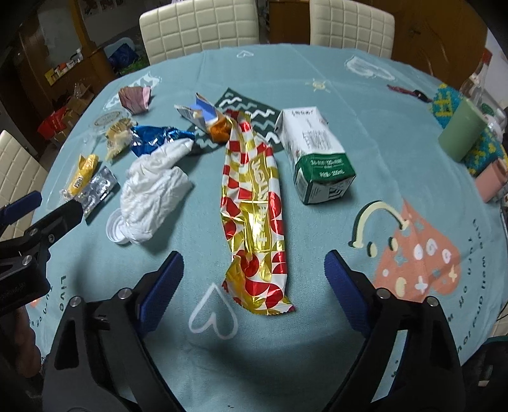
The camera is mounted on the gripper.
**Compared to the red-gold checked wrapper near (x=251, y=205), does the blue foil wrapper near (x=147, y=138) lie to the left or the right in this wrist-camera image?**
Left

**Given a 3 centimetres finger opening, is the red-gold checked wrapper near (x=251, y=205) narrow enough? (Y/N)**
N

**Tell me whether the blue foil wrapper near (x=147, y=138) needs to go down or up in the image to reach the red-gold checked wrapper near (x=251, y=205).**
Down

